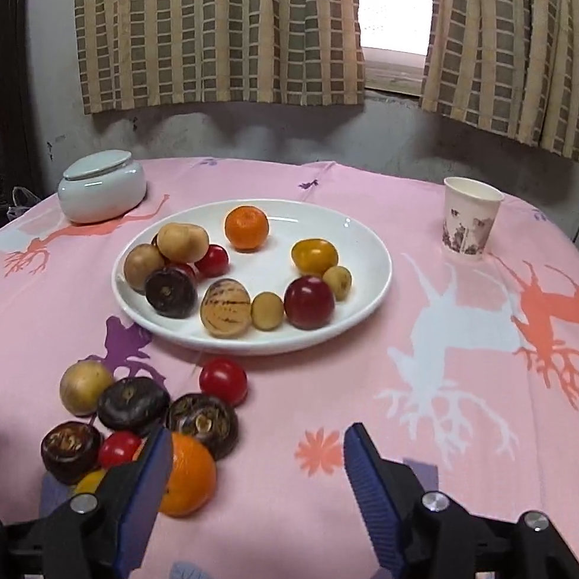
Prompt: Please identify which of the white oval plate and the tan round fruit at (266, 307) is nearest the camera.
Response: the tan round fruit

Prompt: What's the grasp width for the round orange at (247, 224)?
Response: 45 mm

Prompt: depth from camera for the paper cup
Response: 321 mm

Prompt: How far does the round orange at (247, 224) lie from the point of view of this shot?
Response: 349 mm

